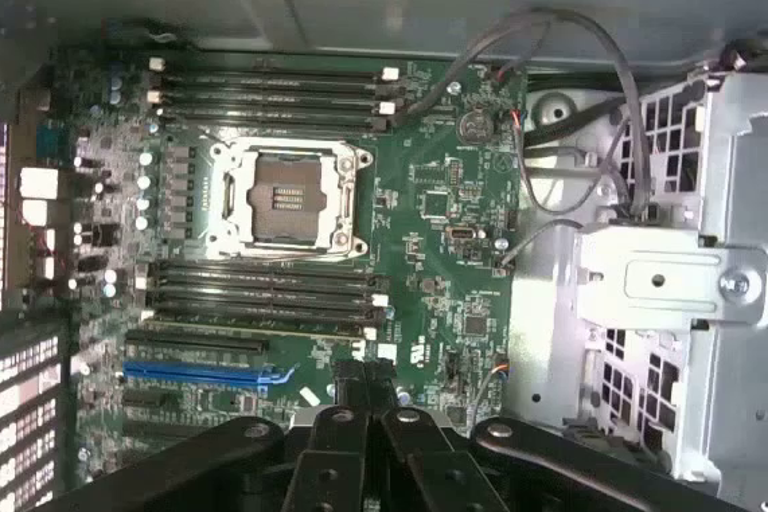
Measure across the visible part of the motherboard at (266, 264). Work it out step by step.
True size ~ 26.7 cm
Edges: (73, 264), (498, 264)
Size in pixels = 498 - 73 = 425 px
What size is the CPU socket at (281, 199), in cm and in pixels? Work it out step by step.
True size ~ 9.1 cm
Edges: (210, 196), (354, 203)
Size in pixels = sqrt((354 - 210)**2 + (203 - 196)**2) = 144 px
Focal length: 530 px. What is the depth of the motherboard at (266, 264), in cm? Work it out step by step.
Distance from the camera = focal length * true size / size in pixels = 530 * 26.7 / 425 = 33.3 cm
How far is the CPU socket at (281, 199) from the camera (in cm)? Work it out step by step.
Distance from the camera = focal length * true size / size in pixels = 530 * 9.1 / 144 = 33.5 cm
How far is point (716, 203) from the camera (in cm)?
24.1
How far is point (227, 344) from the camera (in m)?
0.337
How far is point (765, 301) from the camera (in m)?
0.237
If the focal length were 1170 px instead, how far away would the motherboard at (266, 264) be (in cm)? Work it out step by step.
Distance from the camera = focal length * true size / size in pixels = 1170 * 26.7 / 425 = 73.5 cm
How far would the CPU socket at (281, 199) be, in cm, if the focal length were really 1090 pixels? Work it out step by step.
Distance from the camera = focal length * true size / size in pixels = 1090 * 9.1 / 144 = 68.9 cm
